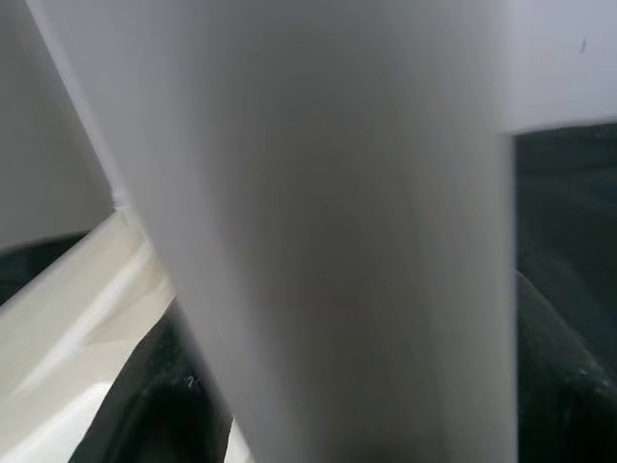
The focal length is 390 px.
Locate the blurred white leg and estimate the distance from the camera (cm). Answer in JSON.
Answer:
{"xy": [337, 231], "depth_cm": 5.1}

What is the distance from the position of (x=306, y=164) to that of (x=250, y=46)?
0.61 inches

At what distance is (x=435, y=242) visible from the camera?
0.057 m

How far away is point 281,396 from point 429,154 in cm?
4.4

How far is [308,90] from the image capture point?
47 millimetres

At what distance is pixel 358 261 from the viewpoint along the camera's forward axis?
5.2 centimetres

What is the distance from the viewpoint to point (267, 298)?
2.29 inches

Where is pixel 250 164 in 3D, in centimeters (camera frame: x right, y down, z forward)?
(-0.7, -0.8, 5.0)

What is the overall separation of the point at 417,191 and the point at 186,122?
3.3 cm

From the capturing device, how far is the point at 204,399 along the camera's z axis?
66mm

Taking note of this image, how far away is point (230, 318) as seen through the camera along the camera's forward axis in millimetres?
60

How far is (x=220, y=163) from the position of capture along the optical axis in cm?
5.2

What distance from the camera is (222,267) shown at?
6.1 cm

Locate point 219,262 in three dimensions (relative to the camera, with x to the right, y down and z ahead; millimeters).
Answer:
(-14, 6, 61)
